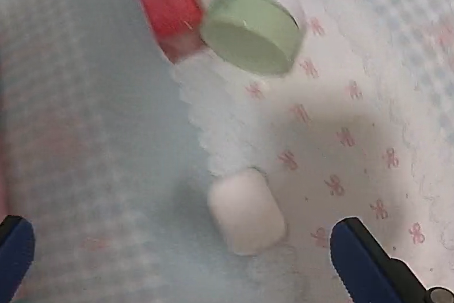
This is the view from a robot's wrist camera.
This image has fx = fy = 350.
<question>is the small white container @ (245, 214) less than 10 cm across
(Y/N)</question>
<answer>Y</answer>
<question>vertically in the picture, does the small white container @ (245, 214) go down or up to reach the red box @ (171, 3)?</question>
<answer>up</answer>
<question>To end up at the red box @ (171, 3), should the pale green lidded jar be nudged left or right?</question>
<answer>left</answer>
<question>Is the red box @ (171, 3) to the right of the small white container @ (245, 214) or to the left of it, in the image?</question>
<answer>left</answer>
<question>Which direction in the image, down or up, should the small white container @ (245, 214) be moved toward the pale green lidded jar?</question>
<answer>up</answer>
